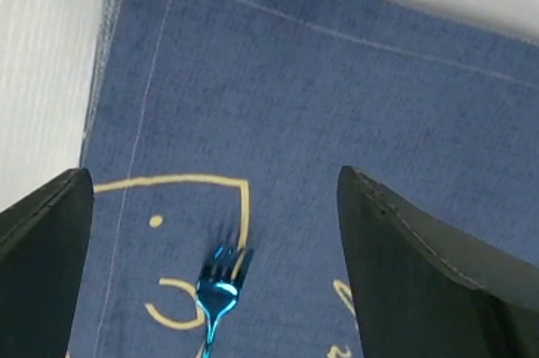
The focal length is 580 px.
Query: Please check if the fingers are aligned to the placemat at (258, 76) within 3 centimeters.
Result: No.
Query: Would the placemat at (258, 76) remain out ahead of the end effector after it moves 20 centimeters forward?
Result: No.
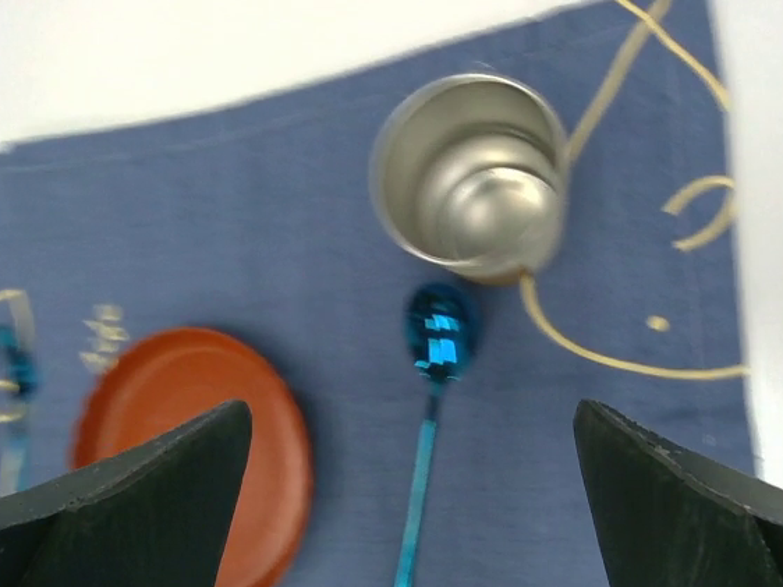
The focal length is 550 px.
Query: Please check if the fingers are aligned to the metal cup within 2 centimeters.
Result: No.
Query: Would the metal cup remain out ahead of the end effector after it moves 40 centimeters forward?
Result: No.
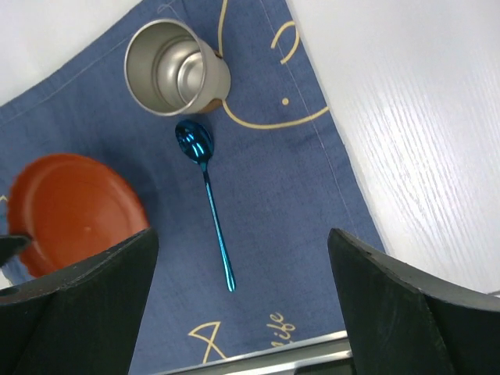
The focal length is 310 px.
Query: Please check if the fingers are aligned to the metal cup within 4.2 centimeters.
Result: No.
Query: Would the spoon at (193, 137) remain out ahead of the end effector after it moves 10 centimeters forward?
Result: Yes.
